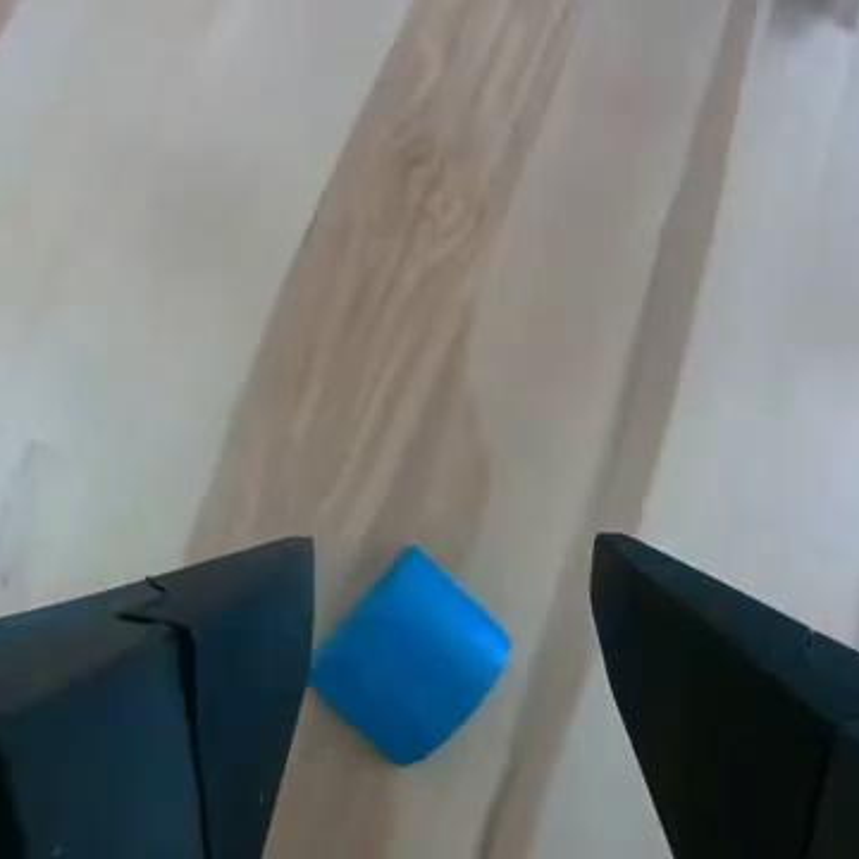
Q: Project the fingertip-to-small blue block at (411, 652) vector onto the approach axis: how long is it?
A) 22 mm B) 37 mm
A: B
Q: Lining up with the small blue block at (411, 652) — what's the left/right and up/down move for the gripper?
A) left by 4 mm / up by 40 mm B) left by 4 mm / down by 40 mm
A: B
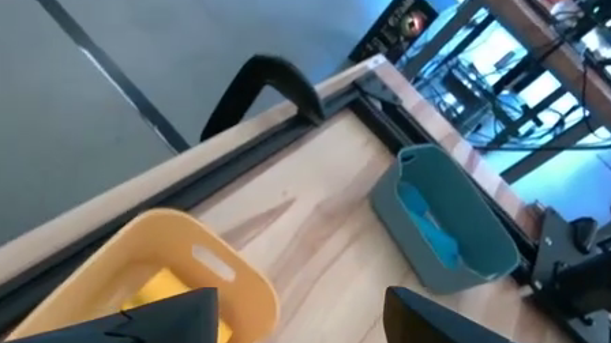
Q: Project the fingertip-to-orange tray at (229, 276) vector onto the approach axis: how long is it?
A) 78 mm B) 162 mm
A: B
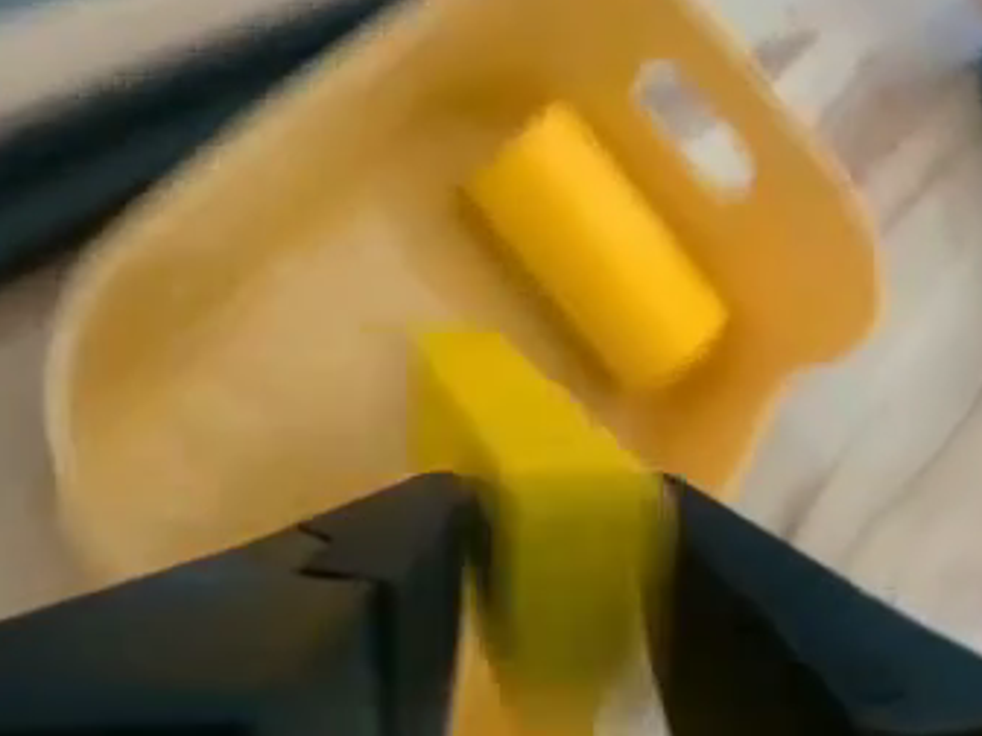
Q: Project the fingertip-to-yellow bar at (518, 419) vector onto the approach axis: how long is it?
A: 6 mm
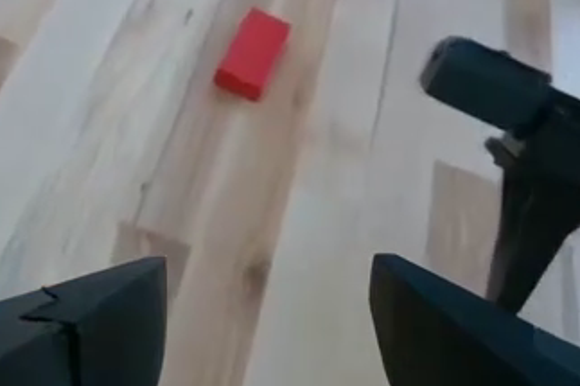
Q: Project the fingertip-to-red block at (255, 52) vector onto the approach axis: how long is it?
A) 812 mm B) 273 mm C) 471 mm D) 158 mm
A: B
